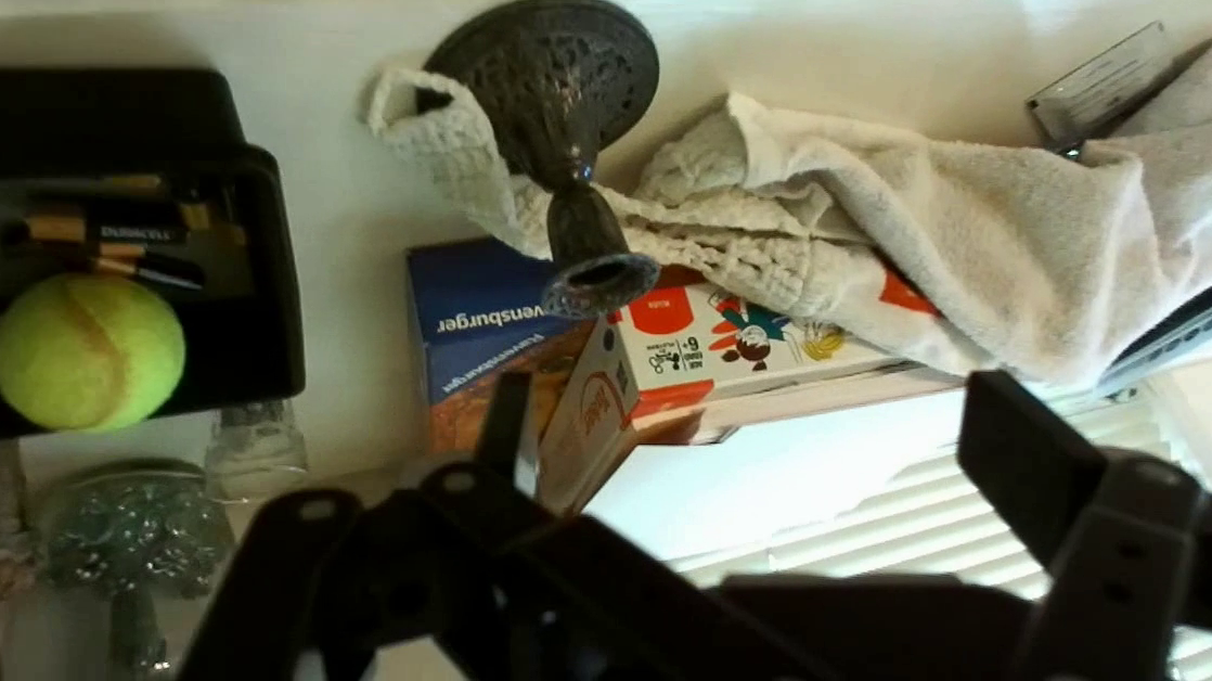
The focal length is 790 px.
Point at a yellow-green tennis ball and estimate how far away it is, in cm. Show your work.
Location: (86, 351)
Opposite edges: (87, 273), (87, 431)
Size in pixels = 431 - 273 = 158 px
True size ≈ 5.7 cm
Distance from the camera = focal length · true size / size in pixels = 790 · 5.7 / 158 = 28.5 cm
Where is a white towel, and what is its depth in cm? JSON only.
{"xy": [990, 215], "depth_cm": 37.2}
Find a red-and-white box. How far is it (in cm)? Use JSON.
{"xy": [665, 357], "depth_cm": 33.8}
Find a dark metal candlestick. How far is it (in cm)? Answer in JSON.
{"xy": [556, 75], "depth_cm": 27.8}
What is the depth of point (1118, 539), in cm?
9.3
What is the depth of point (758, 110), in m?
0.332
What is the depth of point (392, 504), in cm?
11.7
